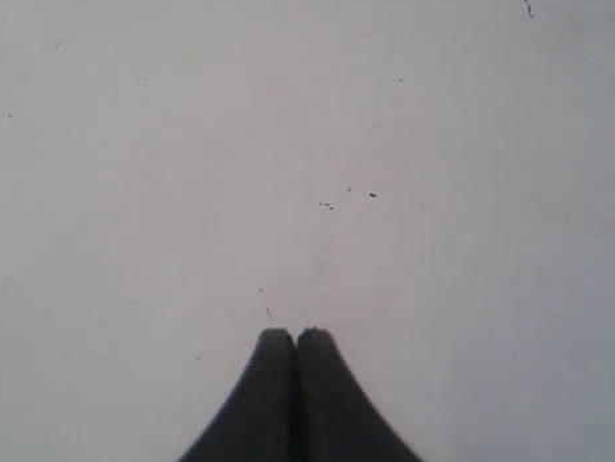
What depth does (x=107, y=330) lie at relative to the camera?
0.291m

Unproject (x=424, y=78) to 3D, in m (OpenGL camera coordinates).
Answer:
(0.071, 0.093, -0.394)

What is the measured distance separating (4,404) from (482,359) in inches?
7.78

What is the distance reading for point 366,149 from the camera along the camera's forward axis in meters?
0.355

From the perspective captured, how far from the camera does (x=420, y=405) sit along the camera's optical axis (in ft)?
0.837

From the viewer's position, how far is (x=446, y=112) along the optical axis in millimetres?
370

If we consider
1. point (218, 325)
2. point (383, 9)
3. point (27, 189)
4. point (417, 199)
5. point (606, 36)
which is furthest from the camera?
point (383, 9)

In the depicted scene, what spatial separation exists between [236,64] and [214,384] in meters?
0.232

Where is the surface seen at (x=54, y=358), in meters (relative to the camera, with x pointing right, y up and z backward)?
(-0.111, -0.056, -0.285)

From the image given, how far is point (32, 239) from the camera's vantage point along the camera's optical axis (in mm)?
332

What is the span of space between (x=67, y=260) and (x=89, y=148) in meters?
0.086

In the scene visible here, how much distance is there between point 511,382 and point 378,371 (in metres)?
0.051

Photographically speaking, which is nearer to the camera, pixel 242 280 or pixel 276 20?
pixel 242 280

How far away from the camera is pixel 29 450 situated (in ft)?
0.852

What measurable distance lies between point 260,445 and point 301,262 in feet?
0.743

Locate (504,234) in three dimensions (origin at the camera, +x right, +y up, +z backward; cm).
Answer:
(9.2, -0.1, -30.7)

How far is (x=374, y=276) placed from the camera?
0.296 m

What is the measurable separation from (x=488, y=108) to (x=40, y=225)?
0.833ft

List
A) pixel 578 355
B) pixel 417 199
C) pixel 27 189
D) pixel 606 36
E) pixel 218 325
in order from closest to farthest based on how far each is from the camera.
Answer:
1. pixel 578 355
2. pixel 218 325
3. pixel 417 199
4. pixel 27 189
5. pixel 606 36

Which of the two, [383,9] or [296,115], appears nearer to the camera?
[296,115]

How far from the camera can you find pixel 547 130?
0.354m

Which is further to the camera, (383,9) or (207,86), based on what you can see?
(383,9)

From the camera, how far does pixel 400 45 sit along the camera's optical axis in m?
0.421
